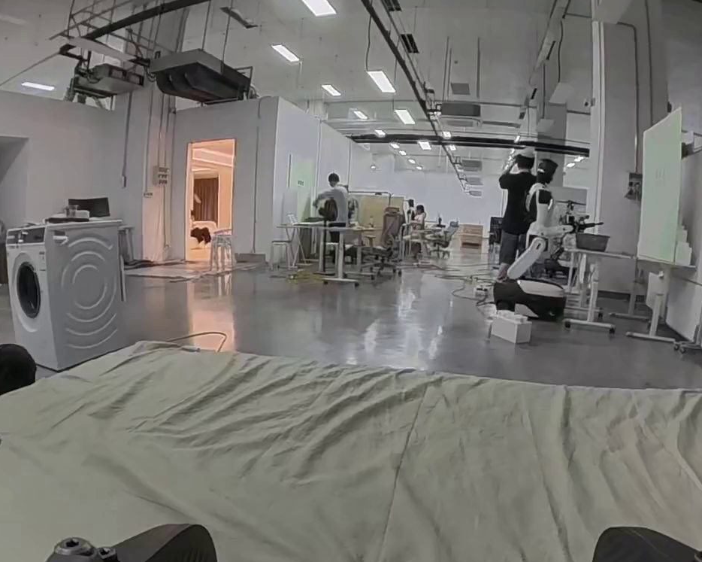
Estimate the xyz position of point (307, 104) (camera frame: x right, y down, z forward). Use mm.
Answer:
(-899, -3387, 7871)

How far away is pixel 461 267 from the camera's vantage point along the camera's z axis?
661.8 centimetres

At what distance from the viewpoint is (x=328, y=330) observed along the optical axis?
346.8 cm

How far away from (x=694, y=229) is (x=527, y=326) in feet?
6.360

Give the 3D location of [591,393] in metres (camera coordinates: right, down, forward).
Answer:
(0.549, 0.250, 0.852)

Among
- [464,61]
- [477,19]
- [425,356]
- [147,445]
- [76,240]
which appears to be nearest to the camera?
[147,445]

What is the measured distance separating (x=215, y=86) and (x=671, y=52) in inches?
288.77

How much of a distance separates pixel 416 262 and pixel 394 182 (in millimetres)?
1515

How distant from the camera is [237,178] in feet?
24.062

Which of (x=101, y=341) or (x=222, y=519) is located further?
(x=101, y=341)

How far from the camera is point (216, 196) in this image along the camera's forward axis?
24.890 ft

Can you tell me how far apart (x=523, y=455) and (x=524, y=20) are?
748.0 cm

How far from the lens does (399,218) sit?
6.583m

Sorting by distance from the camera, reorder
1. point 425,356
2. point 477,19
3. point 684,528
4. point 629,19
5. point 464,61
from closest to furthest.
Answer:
point 684,528, point 425,356, point 629,19, point 477,19, point 464,61

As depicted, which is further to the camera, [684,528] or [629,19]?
[629,19]

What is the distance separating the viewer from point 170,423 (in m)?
0.702

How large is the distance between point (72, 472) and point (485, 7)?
7679 millimetres

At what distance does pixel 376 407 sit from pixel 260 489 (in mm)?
330

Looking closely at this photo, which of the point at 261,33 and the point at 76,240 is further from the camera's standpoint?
the point at 261,33

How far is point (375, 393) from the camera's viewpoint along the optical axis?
86.9 cm

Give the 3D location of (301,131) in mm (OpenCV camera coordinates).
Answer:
(-957, -2760, 7644)

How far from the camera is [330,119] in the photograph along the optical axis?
7849 mm

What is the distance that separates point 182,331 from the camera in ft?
11.033
